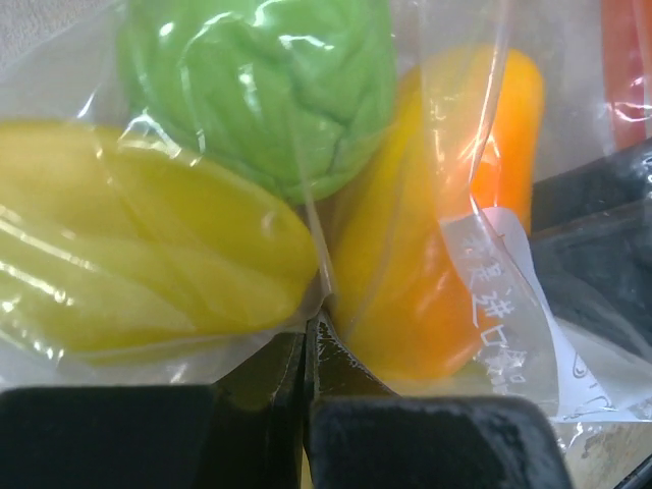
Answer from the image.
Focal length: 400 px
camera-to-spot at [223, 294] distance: 0.13 meters.
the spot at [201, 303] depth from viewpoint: 0.13 meters.
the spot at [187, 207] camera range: 0.13 meters.
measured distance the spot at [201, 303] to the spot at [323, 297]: 0.04 meters.
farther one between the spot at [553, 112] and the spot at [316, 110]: The spot at [553, 112].
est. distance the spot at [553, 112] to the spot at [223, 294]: 0.19 meters.
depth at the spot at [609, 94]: 0.21 meters.
